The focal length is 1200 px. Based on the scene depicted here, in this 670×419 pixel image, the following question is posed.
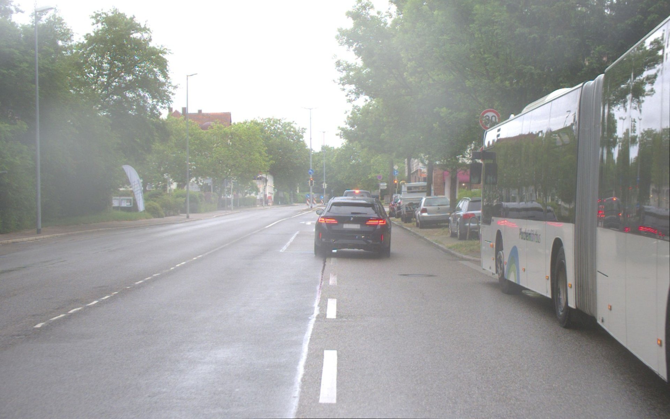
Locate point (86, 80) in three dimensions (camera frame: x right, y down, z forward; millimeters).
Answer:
(-13388, -6748, 65040)

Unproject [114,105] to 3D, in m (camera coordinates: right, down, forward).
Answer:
(-13.11, -5.96, 71.74)

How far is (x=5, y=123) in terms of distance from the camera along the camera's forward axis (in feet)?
174

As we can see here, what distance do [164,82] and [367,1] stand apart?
27.5 m

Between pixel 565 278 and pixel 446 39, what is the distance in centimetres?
1980

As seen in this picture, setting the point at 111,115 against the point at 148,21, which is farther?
the point at 148,21

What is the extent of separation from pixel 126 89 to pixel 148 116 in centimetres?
316

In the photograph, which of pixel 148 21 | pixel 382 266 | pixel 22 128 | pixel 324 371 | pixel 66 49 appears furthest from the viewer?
pixel 148 21

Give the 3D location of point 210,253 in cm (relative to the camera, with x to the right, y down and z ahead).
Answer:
(-302, 119, 2962)

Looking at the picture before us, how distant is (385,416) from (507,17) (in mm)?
21464

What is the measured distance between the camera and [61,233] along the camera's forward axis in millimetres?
53782

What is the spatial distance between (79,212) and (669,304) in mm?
71138

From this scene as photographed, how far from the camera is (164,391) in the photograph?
29.1 ft

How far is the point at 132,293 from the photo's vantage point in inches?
687

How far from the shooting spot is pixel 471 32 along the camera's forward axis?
35.7 meters

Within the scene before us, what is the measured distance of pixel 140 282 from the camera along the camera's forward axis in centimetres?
1957

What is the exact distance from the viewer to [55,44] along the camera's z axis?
204 feet

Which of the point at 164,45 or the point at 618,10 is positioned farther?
the point at 164,45

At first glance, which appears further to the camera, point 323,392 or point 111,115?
point 111,115

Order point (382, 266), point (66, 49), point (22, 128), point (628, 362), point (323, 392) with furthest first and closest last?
point (66, 49) > point (22, 128) > point (382, 266) > point (628, 362) > point (323, 392)

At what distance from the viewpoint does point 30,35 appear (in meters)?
58.3

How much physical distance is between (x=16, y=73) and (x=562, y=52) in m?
35.1

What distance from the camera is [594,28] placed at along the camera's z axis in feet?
94.5
